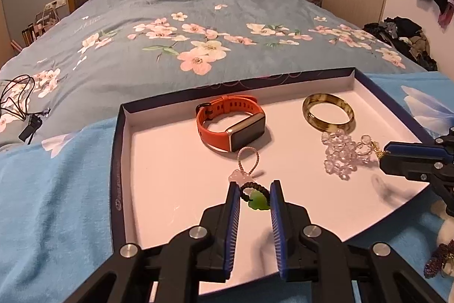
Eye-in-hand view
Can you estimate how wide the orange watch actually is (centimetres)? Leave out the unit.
6.2
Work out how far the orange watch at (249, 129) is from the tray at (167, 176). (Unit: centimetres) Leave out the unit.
8.4
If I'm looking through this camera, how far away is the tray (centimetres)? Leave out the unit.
18.4
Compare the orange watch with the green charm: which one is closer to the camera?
green charm
